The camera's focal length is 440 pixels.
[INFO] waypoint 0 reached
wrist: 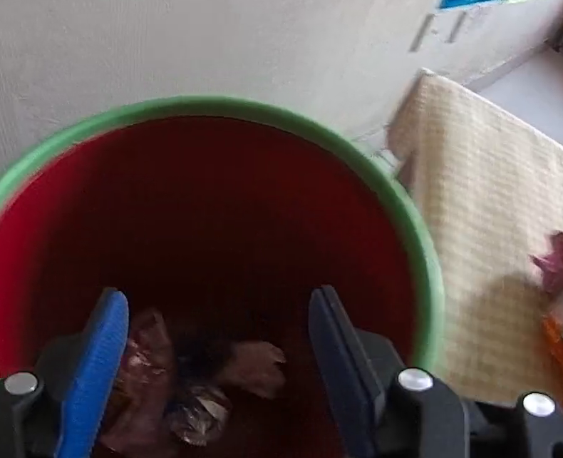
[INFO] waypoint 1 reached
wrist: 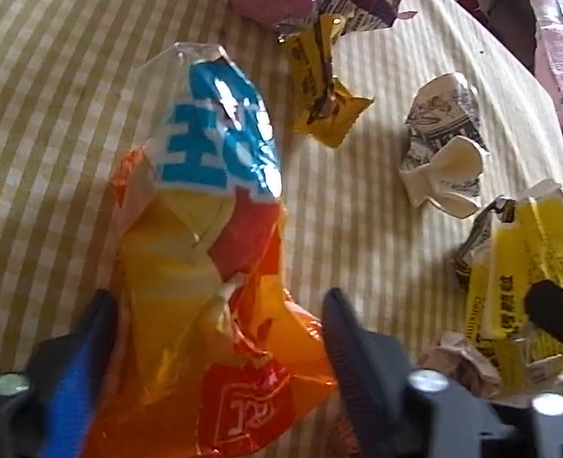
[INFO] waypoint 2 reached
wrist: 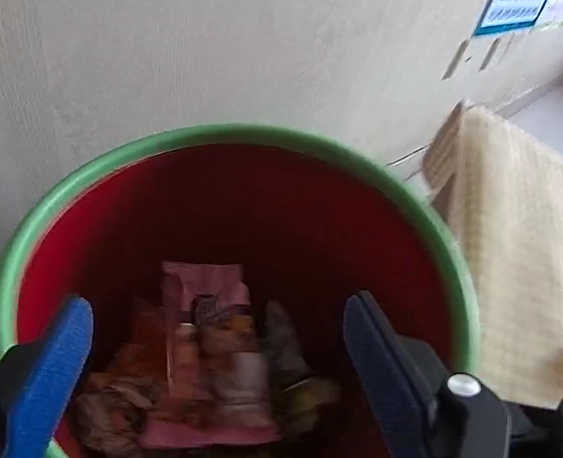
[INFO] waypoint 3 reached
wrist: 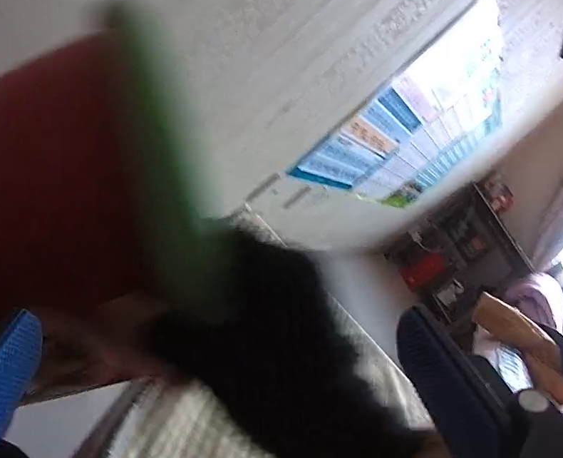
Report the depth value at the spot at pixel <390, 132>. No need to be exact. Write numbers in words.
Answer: One hundred three centimetres
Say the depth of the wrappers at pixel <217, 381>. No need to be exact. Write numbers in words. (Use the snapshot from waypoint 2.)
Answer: Twenty-eight centimetres
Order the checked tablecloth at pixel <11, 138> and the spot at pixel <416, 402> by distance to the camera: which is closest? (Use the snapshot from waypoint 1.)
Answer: The spot at pixel <416, 402>
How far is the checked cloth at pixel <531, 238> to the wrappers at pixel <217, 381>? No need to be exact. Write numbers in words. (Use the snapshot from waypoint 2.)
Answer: Twenty-seven centimetres
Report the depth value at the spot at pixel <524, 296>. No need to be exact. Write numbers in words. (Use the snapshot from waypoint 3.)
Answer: Two hundred twenty-one centimetres
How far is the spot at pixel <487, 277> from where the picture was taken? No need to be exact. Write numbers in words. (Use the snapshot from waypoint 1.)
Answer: Eighteen centimetres
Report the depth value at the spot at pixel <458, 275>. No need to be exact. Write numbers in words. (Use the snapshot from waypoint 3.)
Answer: Two hundred seventy-eight centimetres
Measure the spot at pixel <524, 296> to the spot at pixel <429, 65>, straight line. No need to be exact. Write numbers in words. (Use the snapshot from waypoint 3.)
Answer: One hundred eighty-nine centimetres
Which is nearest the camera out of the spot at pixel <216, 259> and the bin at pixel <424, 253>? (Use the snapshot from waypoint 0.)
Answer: The bin at pixel <424, 253>
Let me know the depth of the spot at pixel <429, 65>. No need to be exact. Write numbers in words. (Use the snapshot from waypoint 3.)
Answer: Eighty-three centimetres
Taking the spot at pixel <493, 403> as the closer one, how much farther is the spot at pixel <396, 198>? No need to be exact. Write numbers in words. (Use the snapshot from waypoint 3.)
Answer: One hundred sixty-one centimetres
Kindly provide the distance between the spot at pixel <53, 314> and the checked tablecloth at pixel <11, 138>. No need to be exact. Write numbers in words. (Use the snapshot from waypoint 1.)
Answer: Six centimetres
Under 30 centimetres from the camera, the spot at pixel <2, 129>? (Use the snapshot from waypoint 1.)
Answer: Yep
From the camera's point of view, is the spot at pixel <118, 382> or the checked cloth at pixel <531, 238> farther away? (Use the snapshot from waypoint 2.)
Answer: The checked cloth at pixel <531, 238>
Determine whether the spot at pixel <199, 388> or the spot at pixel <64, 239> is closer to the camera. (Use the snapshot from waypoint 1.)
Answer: The spot at pixel <199, 388>
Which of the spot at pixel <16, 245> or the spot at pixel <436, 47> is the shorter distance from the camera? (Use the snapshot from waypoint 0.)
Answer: The spot at pixel <16, 245>
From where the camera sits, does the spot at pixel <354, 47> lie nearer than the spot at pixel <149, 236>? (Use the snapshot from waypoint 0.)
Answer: Nope
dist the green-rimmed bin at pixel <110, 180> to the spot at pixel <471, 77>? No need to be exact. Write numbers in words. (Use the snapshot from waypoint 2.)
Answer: Eighty-five centimetres
